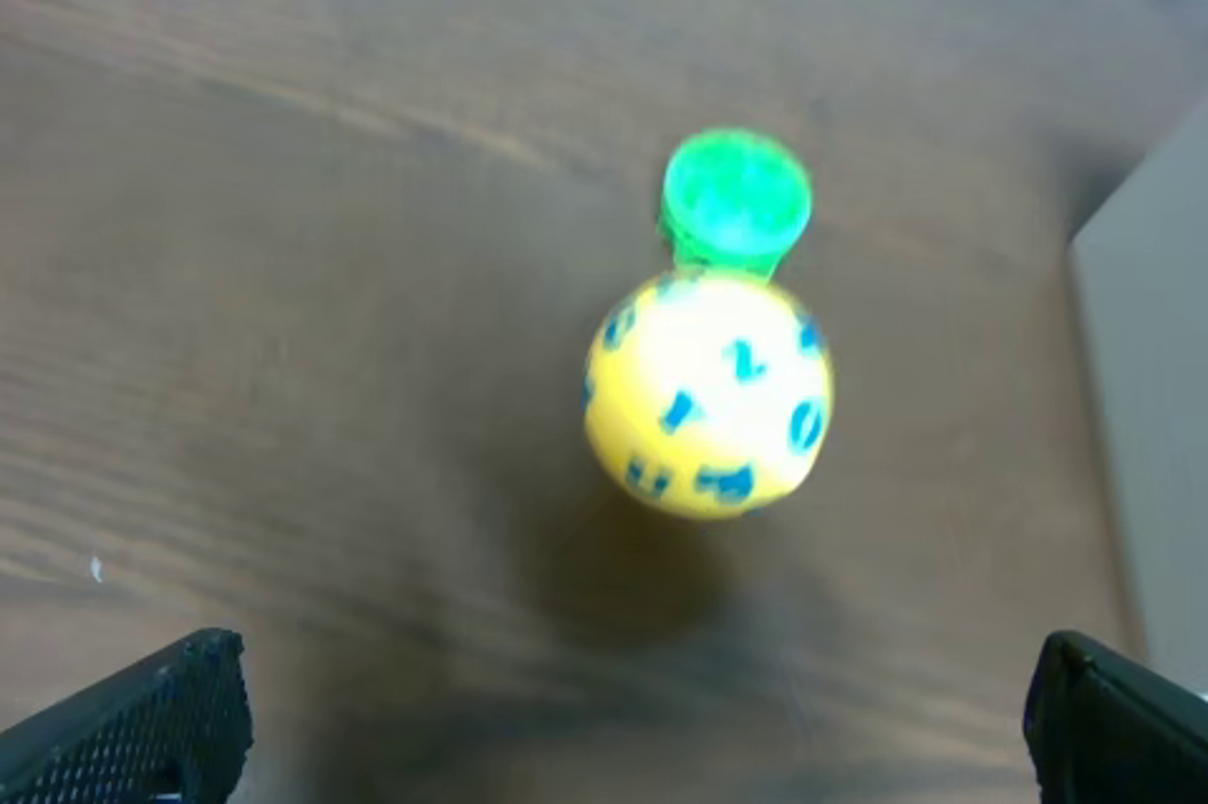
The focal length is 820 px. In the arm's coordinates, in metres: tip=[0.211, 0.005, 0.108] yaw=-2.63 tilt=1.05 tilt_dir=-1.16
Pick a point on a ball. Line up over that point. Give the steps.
Ball: pixel (707, 399)
Going straight down, the gripper lands at: (531, 801)
Offset right in the picture ≈ 0.030 m
Offset up in the picture ≈ 0.078 m
Picture right, in the arm's axes = (cos(yaw), sin(yaw)) = (cos(-2.63), sin(-2.63)) = (-0.872, -0.490)
Picture up, in the arm's axes = (-sin(yaw), cos(yaw)) = (0.490, -0.872)
Move = offset right × picture right + offset up × picture up = 0.030 × (-0.872, -0.490) + 0.078 × (0.490, -0.872) = (0.012, -0.083) m
Goal = tip + move = (0.211, 0.005) + (0.012, -0.083) = (0.223, -0.078) m
Distance to move = √(0.012² + (-0.083)²) = 0.084 m
Lined up before moving (within 0.02 m)? 0.084 ≥ 0.02, so no
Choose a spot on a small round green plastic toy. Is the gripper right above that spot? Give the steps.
Small round green plastic toy: pixel (735, 205)
Going straight down, the gripper lands at: (531, 801)
Offset right in the picture ≈ 0.053 m
Offset up in the picture ≈ 0.181 m
Picture right, in the arm's axes = (cos(yaw), sin(yaw)) = (cos(-2.63), sin(-2.63)) = (-0.872, -0.490)
Picture up, in the arm's axes = (-sin(yaw), cos(yaw)) = (0.490, -0.872)
Move = offset right × picture right + offset up × picture up = 0.053 × (-0.872, -0.490) + 0.181 × (0.490, -0.872) = (0.042, -0.184) m
Goal = tip + move = (0.211, 0.005) + (0.042, -0.184) = (0.253, -0.179) m
Distance to move = √(0.042² + (-0.184)²) = 0.189 m
Lined up (within 0.02 m)? 0.189 ≥ 0.02, so no
